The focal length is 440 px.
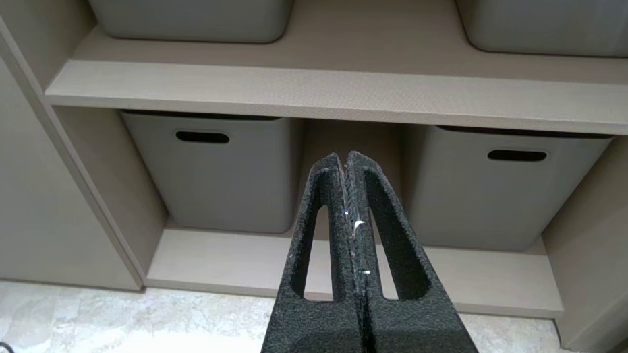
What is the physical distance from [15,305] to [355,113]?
727 millimetres

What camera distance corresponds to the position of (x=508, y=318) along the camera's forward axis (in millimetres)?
773

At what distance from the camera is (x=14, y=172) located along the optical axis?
547mm

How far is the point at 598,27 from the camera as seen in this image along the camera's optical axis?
46.9cm

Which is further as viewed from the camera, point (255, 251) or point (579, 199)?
point (255, 251)

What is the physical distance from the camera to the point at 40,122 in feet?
1.546

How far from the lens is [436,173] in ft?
2.135

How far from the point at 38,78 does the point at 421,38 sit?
43.5cm

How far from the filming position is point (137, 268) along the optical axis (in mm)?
734

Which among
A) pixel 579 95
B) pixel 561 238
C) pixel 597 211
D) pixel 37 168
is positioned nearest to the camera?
pixel 579 95

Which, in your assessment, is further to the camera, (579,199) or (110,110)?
(579,199)

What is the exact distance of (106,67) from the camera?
49.3 cm

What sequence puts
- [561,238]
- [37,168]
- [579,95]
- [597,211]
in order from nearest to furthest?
[579,95] < [37,168] < [597,211] < [561,238]

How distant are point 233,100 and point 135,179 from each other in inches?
12.02

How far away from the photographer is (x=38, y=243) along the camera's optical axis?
681mm

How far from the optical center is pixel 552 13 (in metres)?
0.462

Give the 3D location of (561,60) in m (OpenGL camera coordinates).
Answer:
(0.283, 0.134, -0.501)

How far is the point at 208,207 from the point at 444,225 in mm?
417

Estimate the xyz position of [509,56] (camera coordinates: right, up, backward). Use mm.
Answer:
(226, 139, -507)

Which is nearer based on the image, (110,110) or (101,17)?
(101,17)

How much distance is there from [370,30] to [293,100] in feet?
0.531

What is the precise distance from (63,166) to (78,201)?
7.0 cm

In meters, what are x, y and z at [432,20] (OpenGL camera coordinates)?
(0.151, 0.201, -0.562)
